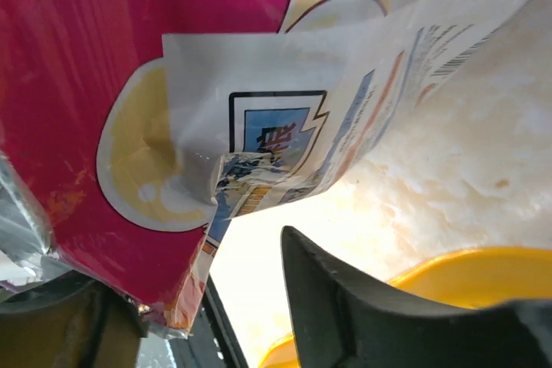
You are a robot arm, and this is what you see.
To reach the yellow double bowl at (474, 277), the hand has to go right.
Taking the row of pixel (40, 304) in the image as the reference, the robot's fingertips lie above it.
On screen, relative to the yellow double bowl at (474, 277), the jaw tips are higher.
